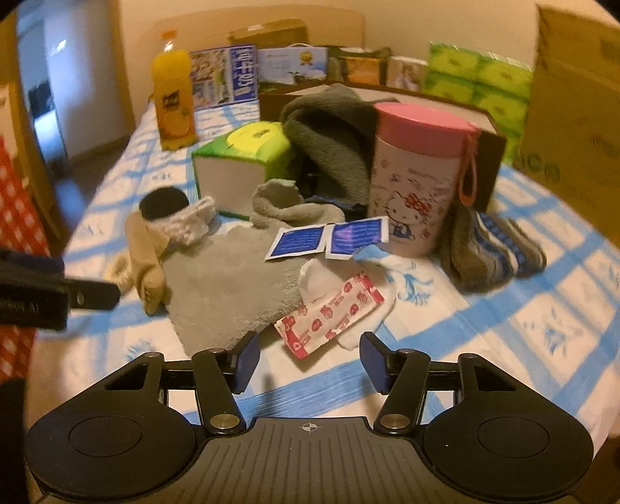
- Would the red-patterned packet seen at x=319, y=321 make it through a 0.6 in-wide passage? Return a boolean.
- false
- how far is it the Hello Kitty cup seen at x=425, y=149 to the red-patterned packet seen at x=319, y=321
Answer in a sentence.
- Between the Hello Kitty cup seen at x=425, y=149 and the red-patterned packet seen at x=319, y=321, the distance is 6.2 in.
